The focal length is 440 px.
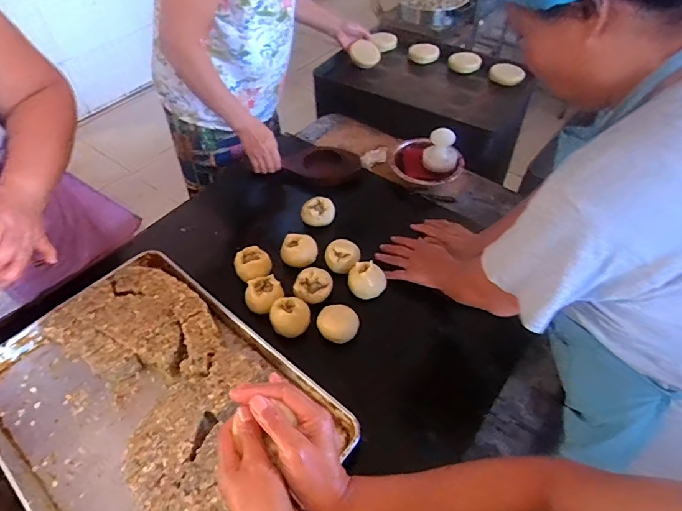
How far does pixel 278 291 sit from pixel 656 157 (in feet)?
2.096

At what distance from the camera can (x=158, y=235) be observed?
47.32 inches

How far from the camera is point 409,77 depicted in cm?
137.1

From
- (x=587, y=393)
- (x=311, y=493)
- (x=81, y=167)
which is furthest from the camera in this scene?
(x=81, y=167)

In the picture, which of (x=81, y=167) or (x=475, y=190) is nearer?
(x=475, y=190)

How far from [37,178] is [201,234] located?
0.579 m

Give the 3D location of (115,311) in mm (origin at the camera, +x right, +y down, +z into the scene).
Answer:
(-429, 107, 832)

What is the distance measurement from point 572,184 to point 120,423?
0.769 meters

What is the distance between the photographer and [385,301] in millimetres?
885

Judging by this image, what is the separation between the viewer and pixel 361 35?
4.508ft

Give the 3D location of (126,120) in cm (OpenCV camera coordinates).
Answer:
(-109.1, -68.9, 222.3)

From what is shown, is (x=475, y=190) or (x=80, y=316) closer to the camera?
(x=80, y=316)

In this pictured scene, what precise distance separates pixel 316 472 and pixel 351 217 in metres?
0.838

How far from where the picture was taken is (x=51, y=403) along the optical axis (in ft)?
2.497

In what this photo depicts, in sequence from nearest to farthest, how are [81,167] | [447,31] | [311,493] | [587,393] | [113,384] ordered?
[311,493] < [587,393] < [113,384] < [447,31] < [81,167]

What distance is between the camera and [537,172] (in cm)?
106.2

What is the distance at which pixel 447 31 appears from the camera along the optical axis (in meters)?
2.038

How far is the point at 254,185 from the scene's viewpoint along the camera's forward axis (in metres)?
1.211

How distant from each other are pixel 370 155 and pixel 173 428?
2.684ft

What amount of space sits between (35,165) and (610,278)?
81.2 centimetres

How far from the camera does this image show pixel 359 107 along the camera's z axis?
4.383 ft

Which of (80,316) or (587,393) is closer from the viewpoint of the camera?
(587,393)

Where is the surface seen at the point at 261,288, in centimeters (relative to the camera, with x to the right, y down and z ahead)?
(-15.7, 6.6, 86.0)
